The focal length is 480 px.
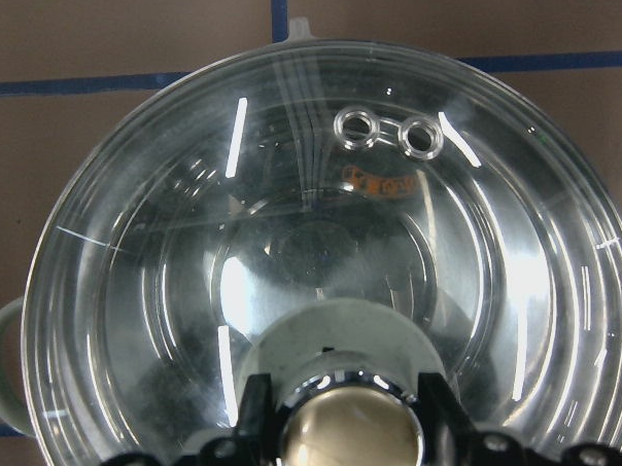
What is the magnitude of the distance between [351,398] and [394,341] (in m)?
0.031

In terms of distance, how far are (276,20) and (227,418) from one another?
236 millimetres

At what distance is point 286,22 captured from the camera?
0.302m

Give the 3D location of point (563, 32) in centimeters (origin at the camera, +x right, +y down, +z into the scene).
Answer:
(16.2, -12.9, 30.5)

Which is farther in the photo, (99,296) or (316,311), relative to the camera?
(99,296)

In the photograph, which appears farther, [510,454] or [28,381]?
[28,381]

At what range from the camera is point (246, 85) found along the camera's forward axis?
0.620 ft

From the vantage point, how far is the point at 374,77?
18.9cm

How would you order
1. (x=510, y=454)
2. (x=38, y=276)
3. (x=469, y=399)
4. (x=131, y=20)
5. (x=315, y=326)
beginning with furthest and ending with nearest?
(x=131, y=20) → (x=469, y=399) → (x=38, y=276) → (x=315, y=326) → (x=510, y=454)

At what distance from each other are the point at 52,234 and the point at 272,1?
0.203 metres

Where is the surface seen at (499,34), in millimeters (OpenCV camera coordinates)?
(121, -127, 305)

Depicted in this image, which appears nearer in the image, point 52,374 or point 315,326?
point 315,326

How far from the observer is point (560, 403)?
0.682ft

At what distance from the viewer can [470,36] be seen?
0.304 meters

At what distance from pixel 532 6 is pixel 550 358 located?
22.2 cm

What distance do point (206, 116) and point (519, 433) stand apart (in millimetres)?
196

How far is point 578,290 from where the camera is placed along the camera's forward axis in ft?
0.652

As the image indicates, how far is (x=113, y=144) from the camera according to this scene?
0.591 ft

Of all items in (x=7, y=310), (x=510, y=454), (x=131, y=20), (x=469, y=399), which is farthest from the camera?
(x=131, y=20)

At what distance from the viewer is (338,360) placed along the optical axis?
14.3cm

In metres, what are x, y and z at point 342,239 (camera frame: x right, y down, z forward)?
(0.016, 0.003, 0.247)

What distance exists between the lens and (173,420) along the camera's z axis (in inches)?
8.72

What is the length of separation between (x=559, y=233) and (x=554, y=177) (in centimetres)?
2.4
